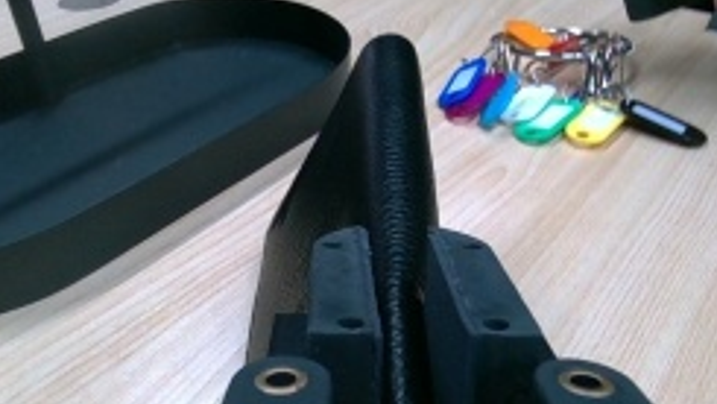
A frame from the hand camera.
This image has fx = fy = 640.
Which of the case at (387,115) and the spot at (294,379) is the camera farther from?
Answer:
the case at (387,115)
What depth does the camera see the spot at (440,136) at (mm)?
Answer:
346 mm
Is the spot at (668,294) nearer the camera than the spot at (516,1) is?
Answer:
yes
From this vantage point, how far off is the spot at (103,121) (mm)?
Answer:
354 mm
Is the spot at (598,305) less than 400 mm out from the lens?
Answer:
yes
